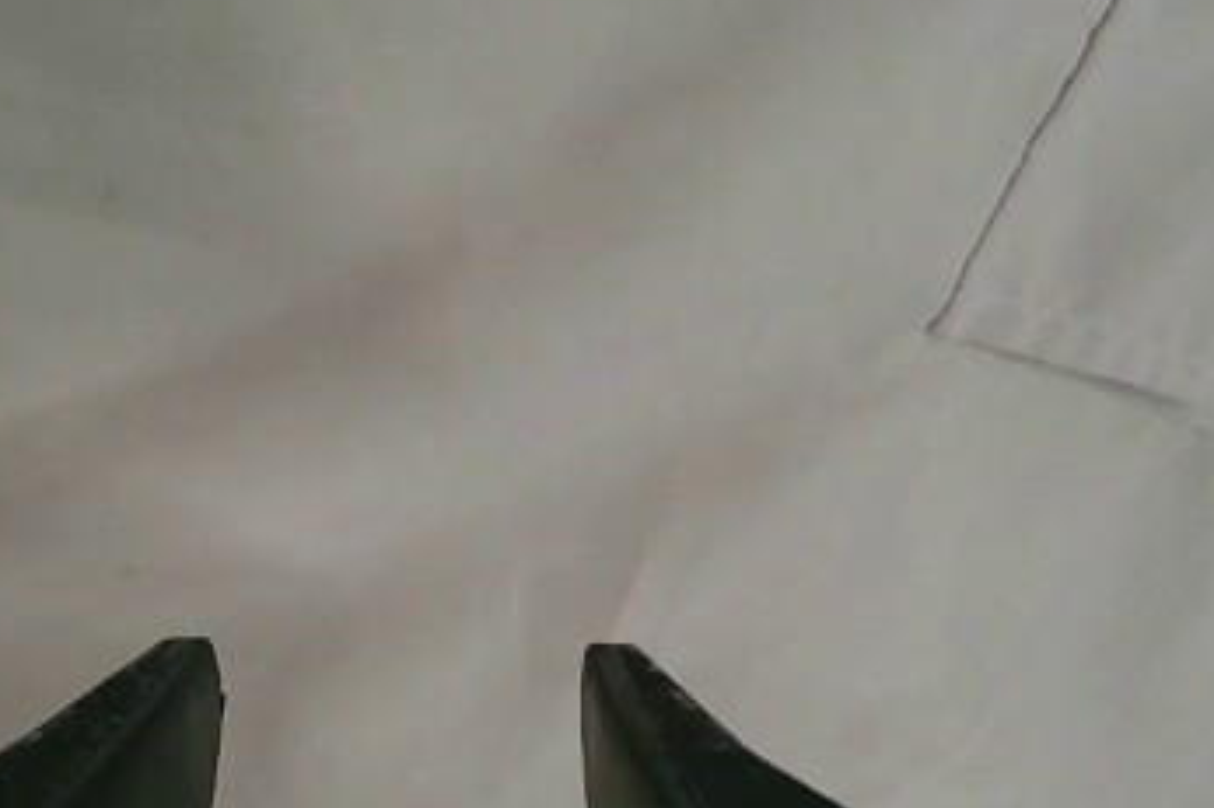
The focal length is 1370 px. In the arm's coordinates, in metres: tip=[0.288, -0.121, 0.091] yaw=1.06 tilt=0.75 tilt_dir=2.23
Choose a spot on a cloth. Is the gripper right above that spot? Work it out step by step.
Cloth: pixel (218, 190)
Where the gripper would land: (278, 534)
Gap right in the image ≈ -0.008 m
Gap up in the image ≈ 0.053 m
Image right, in the arm's axes = (cos(yaw), sin(yaw)) = (cos(1.06), sin(1.06)) = (0.489, 0.872)
Image up, in the arm's axes = (-sin(yaw), cos(yaw)) = (-0.872, 0.489)
Move = gap right × image right + gap up × image up = -0.008 × (0.489, 0.872) + 0.053 × (-0.872, 0.489) = (-0.050, 0.019) m
New position = tip + move = (0.288, -0.121) + (-0.050, 0.019) = (0.238, -0.102) m
Distance to move = √((-0.050)² + 0.019²) = 0.053 m
Lined up (within 0.02 m)? 0.053 ≥ 0.02, so no
